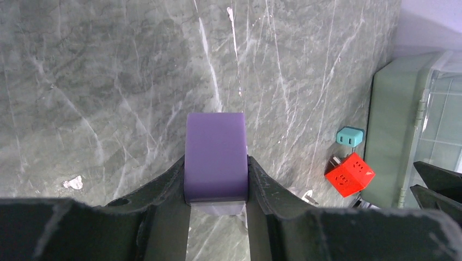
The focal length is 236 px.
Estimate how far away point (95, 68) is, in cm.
16.7
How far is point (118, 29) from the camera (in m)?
0.17
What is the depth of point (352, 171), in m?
0.45
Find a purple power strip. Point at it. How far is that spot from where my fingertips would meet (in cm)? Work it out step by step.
Where the fingertips would meet: at (220, 159), depth: about 14.9 cm
Purple power strip: at (216, 157), depth: about 11.5 cm
Ahead = object depth - fingertip depth = 11.5 - 14.9 = -3.4 cm
Right of the fingertips: about -0.1 cm
Down from the fingertips: about -0.5 cm
Total distance = sqrt(ahead^2 + right^2 + down^2) = sqrt((-3.4)^2 + (-0.1)^2 + (-0.5)^2) = 3.4 cm
